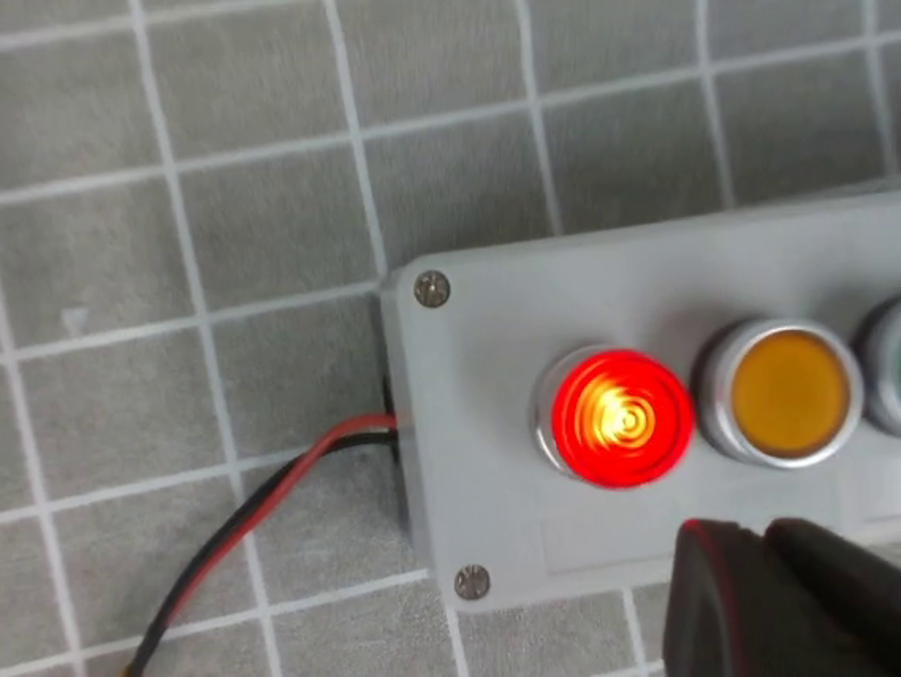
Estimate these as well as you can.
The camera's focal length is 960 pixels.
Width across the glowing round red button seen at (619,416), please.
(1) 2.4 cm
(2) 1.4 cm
1
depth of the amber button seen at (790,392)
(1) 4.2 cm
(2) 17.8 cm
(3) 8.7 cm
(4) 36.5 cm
2
